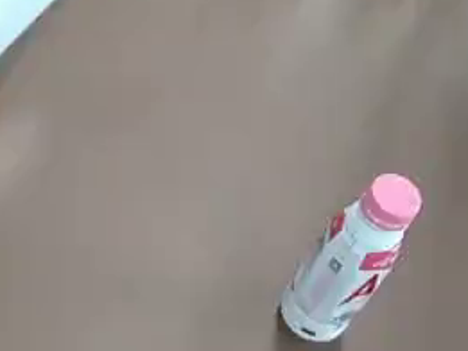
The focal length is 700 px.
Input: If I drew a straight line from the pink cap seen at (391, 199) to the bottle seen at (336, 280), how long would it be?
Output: Approximately 92mm
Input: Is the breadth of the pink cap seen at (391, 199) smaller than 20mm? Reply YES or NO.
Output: NO
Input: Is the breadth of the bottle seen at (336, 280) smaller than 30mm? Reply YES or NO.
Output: NO
